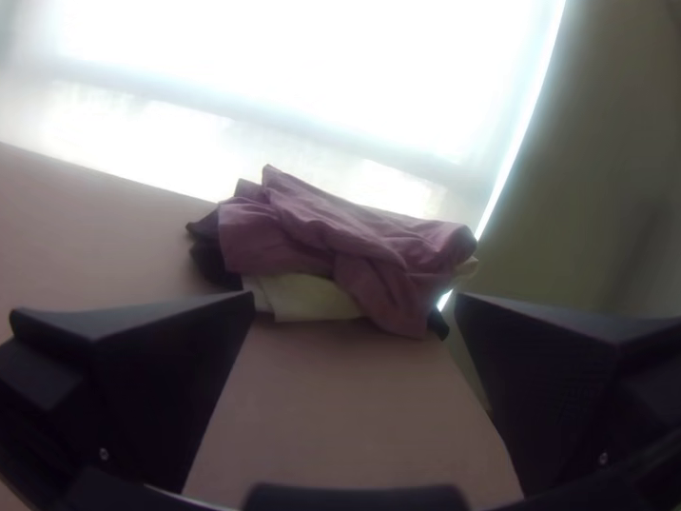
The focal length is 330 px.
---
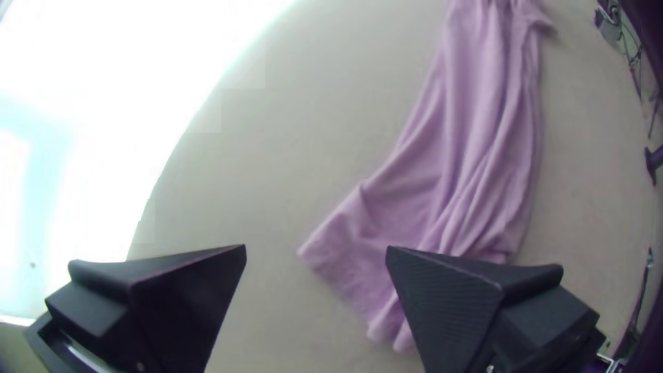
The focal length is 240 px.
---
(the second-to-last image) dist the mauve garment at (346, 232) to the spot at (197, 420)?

0.272 m.

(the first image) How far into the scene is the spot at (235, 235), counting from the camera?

0.312 m.

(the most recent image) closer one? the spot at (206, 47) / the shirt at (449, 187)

The shirt at (449, 187).

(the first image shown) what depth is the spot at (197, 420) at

0.071 m.

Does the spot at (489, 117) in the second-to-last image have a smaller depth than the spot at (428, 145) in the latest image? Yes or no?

No.

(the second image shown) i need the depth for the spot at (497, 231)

0.157 m.

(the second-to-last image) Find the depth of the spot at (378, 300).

0.350 m.

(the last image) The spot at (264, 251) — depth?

0.228 m.

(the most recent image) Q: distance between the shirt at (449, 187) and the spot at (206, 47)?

0.491 m.

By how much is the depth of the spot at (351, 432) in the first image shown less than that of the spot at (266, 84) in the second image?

0.064 m.

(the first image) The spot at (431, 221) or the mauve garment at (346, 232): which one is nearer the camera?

The mauve garment at (346, 232).

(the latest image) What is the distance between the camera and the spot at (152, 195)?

0.320 m.

